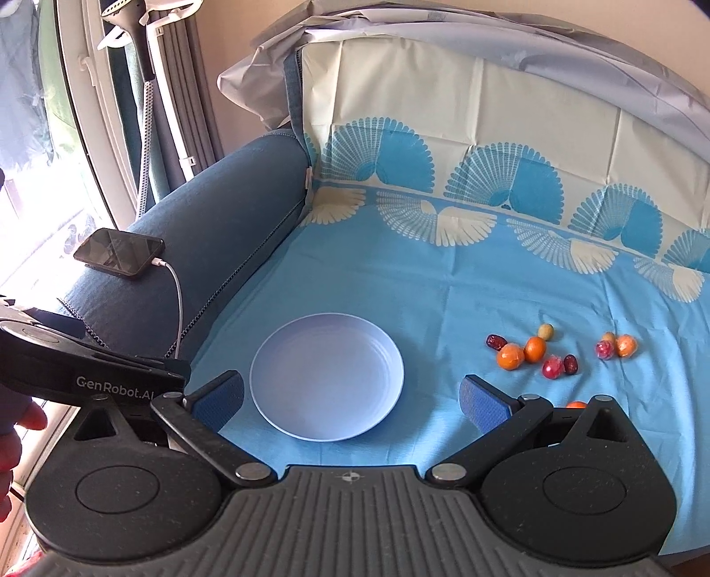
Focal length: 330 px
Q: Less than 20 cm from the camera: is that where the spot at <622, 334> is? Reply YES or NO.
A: NO
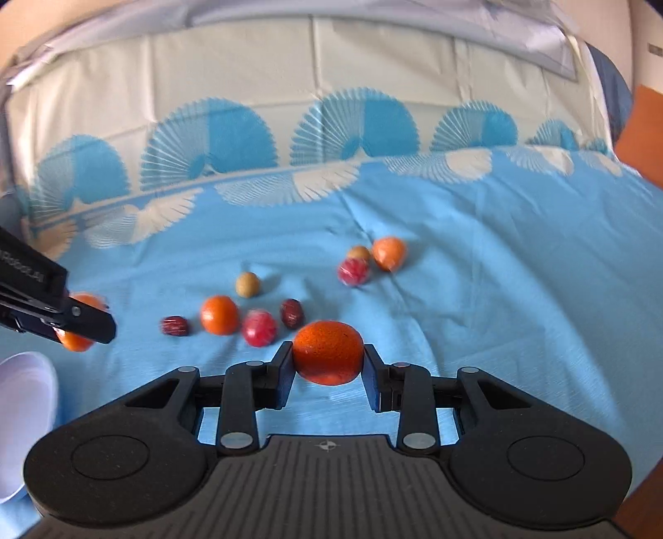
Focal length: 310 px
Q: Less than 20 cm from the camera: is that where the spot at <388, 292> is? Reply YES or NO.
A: NO
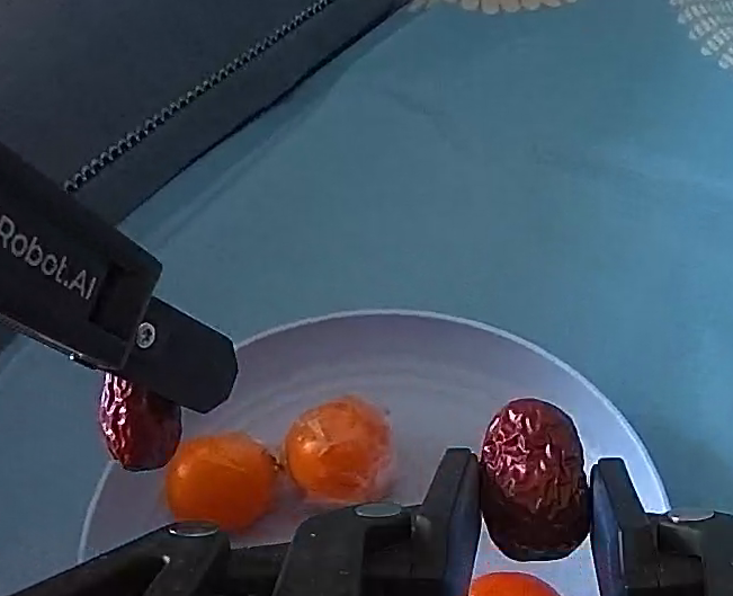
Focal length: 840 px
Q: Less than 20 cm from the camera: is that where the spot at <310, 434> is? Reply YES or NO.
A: NO
